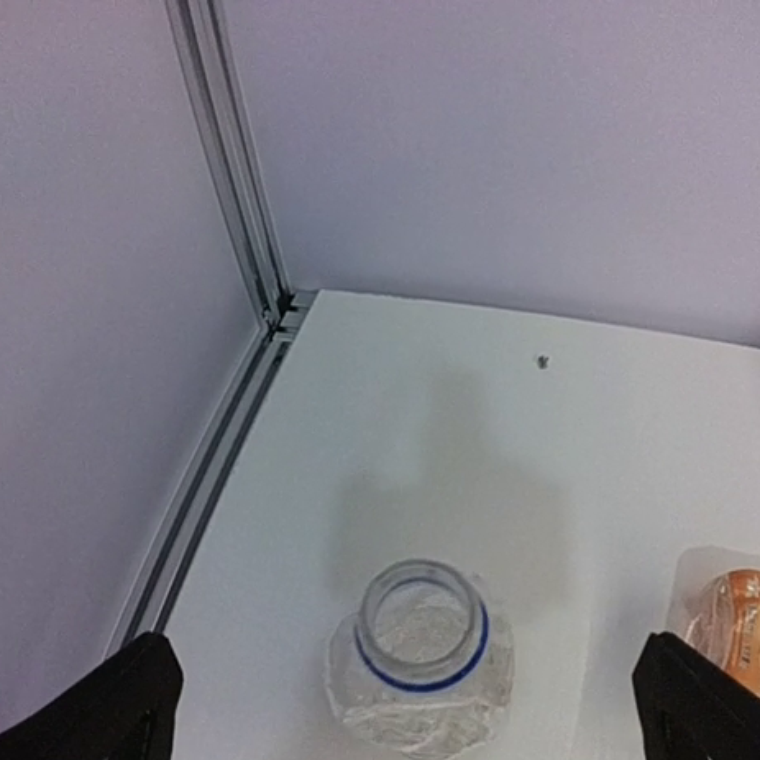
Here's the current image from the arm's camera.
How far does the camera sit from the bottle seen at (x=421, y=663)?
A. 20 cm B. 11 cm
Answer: B. 11 cm
